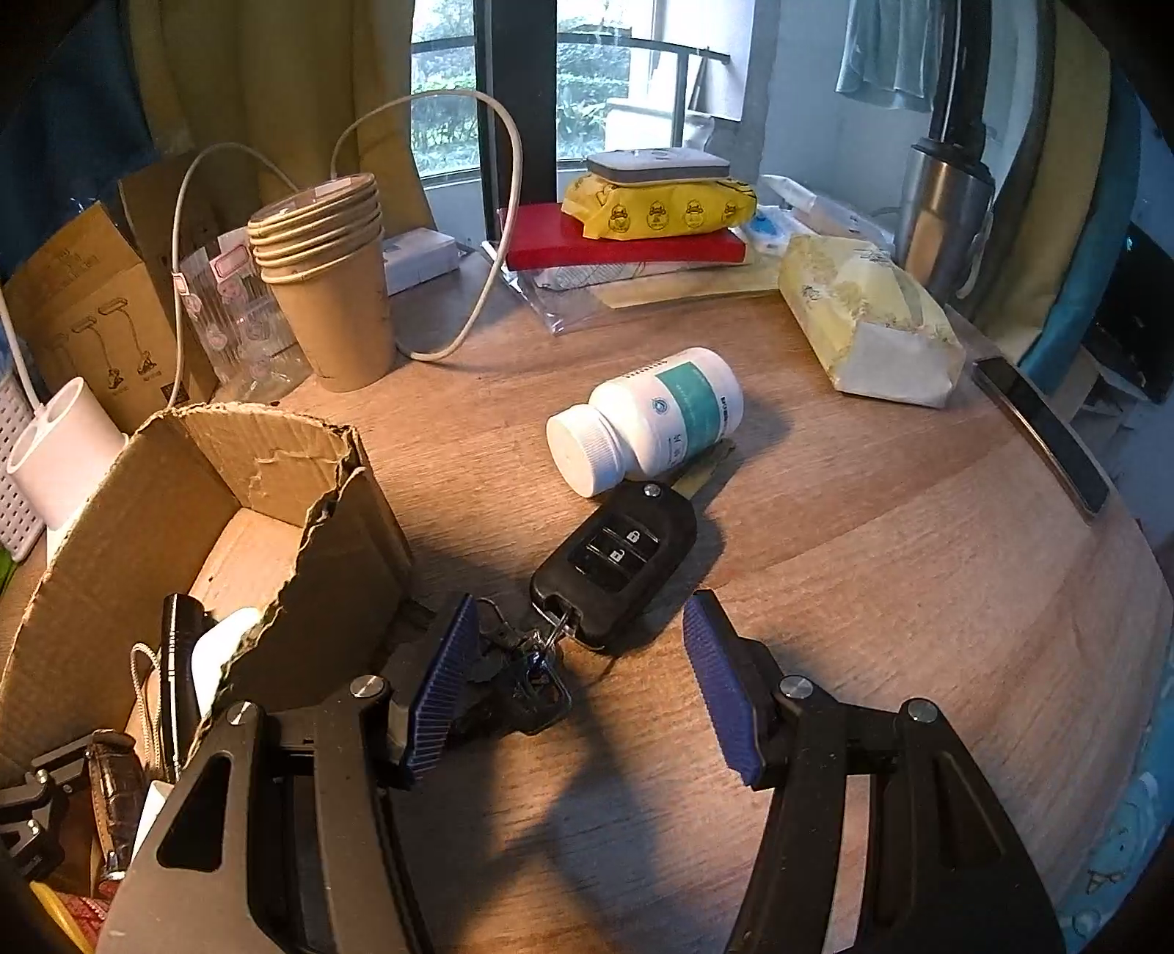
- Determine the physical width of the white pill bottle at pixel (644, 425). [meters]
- 0.042 m
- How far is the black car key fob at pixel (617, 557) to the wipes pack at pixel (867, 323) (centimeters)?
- 18.0 cm
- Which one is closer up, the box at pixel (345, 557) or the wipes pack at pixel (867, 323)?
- The box
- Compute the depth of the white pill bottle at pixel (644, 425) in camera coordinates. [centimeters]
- 16.1 cm
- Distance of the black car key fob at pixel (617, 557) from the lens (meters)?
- 0.149 m
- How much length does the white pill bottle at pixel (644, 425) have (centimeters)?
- 8.2 cm
